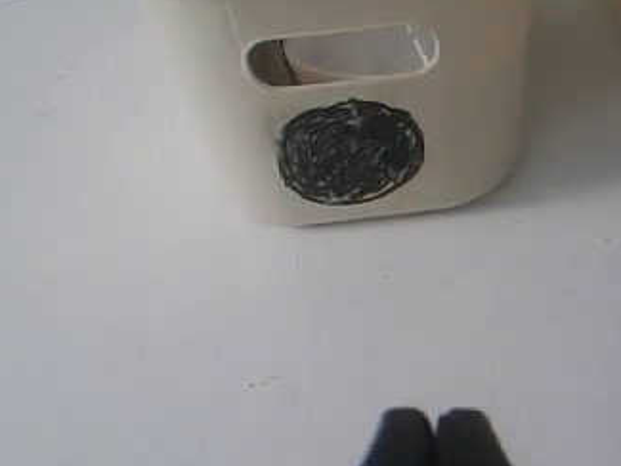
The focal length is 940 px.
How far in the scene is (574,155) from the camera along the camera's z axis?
1.554 feet

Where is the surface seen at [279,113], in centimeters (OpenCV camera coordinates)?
(-1.3, -5.1, 40.7)

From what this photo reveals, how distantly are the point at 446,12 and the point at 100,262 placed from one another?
22.0 cm

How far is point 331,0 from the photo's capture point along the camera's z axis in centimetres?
35.7

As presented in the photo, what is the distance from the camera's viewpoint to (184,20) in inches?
14.76

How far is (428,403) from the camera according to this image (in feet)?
1.262

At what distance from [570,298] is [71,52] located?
371 mm

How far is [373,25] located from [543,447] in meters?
0.178

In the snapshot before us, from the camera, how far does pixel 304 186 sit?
1.446 feet

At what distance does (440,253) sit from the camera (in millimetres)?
443

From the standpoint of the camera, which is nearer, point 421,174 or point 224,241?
point 421,174

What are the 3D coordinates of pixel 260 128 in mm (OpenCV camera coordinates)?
(-21, -45, 415)

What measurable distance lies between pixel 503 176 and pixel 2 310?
0.249 meters

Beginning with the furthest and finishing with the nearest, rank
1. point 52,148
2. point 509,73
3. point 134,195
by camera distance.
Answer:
point 52,148 → point 134,195 → point 509,73

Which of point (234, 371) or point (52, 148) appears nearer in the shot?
point (234, 371)

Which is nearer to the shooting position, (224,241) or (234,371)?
(234,371)

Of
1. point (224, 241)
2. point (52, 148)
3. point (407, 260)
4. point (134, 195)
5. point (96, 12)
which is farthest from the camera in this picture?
point (96, 12)

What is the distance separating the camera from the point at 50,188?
0.530 meters

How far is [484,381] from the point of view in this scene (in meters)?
0.387

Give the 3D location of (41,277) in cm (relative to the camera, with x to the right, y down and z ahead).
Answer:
(-13.0, 2.2, 48.2)

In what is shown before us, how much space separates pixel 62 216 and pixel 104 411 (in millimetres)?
135

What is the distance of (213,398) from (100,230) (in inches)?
5.23

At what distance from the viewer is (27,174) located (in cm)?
54.2
